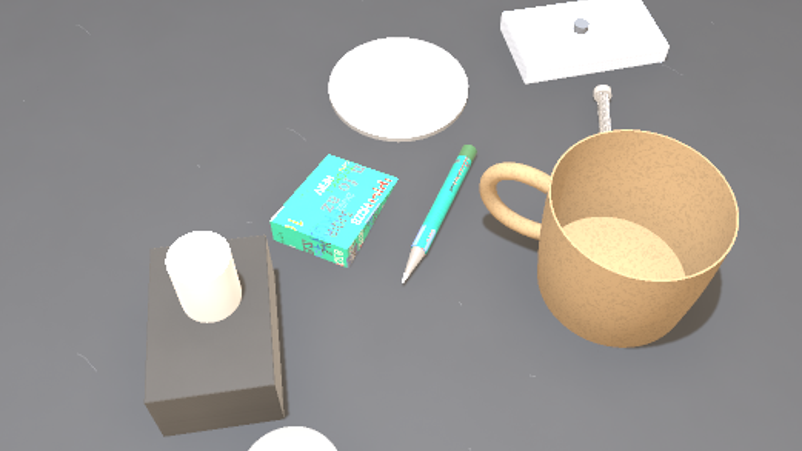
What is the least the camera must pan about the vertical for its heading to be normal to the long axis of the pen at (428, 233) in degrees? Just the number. 66
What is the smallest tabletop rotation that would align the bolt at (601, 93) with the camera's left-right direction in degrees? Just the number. 85
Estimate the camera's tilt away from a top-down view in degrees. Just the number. 35
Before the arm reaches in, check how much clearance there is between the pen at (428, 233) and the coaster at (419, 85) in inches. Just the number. 0.9
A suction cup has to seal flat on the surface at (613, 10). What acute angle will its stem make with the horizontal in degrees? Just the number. 90
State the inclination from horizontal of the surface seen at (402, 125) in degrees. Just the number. 0
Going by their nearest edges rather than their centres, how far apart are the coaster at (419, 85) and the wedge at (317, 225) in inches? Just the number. 1.0
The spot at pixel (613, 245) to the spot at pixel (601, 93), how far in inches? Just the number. 4.9
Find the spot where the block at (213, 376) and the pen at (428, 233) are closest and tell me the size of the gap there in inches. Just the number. 2.9
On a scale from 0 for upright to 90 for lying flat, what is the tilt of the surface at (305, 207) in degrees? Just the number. 75
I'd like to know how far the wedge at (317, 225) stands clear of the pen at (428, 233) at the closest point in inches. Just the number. 1.2
